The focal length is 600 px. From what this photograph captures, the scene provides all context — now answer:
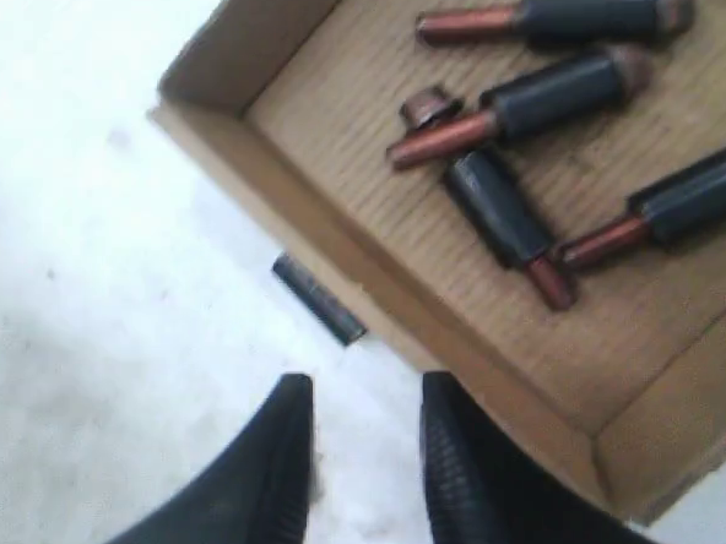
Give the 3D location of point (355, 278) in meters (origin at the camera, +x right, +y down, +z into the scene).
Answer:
(-0.002, 0.002, 0.156)

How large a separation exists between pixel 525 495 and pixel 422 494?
4.68 inches

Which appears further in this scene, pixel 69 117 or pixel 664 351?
pixel 69 117

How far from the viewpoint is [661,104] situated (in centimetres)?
17.0

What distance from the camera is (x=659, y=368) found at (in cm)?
17.2

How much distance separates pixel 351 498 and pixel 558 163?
0.121 metres

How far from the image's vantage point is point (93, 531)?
0.209 metres

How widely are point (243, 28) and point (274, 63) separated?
2.1 centimetres

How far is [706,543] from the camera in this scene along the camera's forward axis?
0.172 metres

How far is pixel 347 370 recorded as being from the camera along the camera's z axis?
191 mm

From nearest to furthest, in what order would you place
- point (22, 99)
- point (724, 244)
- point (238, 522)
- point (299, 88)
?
point (238, 522), point (724, 244), point (299, 88), point (22, 99)

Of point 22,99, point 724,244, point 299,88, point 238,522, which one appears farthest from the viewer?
point 22,99

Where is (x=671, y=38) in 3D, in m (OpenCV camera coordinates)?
(0.087, -0.066, 0.168)

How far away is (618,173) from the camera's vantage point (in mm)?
173

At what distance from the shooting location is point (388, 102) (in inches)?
7.32

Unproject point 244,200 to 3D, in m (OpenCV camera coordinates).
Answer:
(-0.031, -0.019, 0.155)

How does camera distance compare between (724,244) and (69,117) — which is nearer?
(724,244)

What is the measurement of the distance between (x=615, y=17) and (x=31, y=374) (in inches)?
8.54

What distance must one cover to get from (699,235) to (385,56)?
0.106 m

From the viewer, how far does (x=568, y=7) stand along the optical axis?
161mm

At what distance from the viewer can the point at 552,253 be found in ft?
0.560

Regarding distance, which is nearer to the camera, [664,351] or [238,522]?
[238,522]

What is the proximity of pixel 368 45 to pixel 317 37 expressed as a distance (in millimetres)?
17
